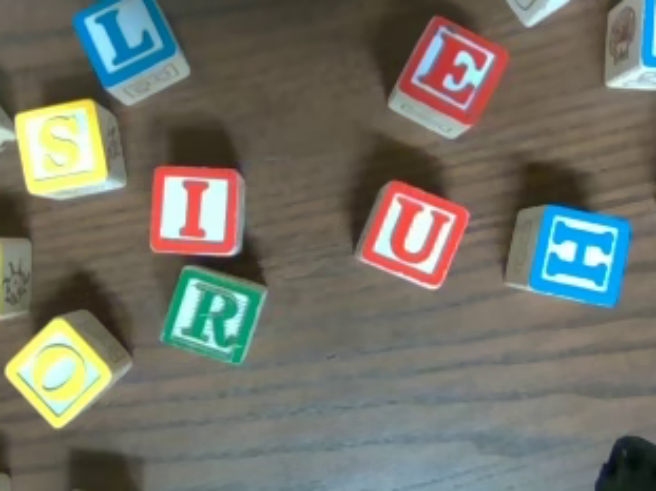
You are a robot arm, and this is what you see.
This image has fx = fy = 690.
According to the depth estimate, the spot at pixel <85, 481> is 26.6 cm from the camera.
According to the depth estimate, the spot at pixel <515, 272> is 26.0 cm from the camera.
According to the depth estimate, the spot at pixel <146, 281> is 26.7 cm from the camera.
